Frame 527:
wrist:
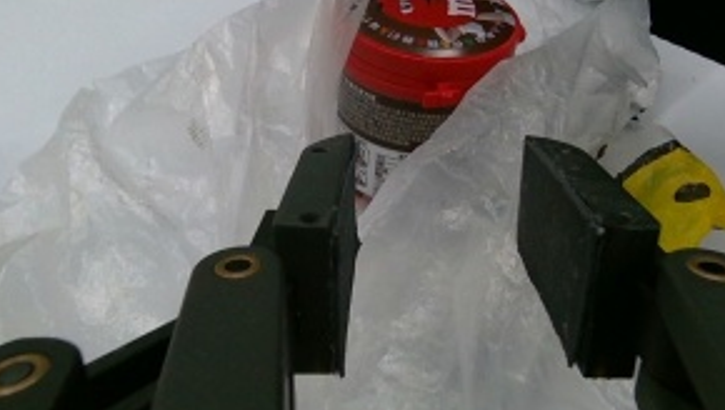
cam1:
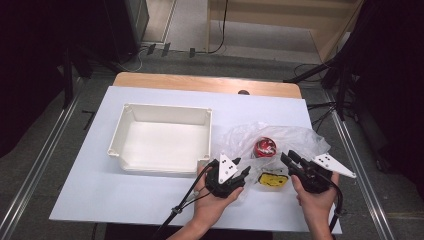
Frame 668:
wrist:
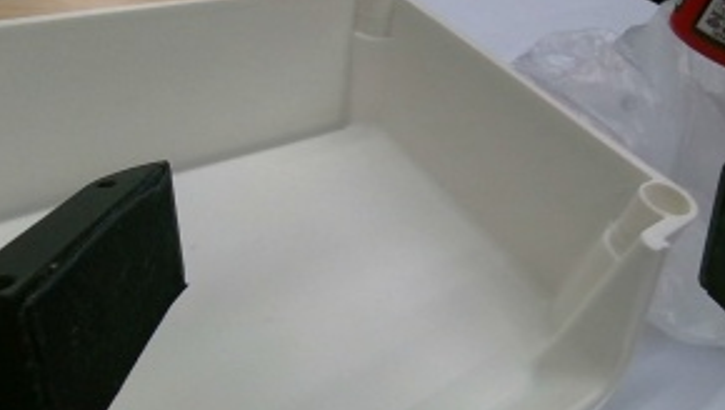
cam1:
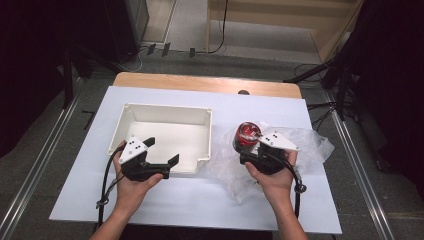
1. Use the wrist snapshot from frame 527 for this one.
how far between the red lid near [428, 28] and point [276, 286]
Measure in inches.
5 in
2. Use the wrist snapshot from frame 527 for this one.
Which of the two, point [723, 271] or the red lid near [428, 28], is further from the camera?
the red lid near [428, 28]
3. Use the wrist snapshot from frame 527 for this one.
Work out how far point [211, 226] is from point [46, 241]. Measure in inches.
2 in
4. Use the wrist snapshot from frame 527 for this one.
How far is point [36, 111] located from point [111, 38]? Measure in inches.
3 in
